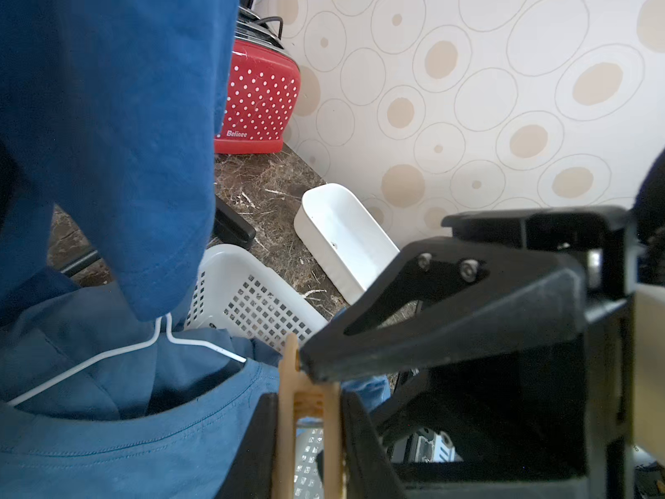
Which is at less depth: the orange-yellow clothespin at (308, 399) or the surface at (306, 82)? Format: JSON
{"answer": "orange-yellow clothespin at (308, 399)"}
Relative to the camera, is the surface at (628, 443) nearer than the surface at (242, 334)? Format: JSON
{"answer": true}
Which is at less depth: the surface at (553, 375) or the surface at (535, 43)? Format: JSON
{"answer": "surface at (553, 375)"}
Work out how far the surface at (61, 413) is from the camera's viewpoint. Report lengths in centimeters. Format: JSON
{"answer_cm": 17.2}
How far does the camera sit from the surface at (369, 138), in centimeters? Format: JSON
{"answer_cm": 69.3}
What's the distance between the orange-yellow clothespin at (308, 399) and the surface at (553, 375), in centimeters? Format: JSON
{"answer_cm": 8.0}
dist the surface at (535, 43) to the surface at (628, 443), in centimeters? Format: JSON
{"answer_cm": 61.8}
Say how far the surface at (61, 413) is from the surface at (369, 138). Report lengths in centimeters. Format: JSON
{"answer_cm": 68.7}
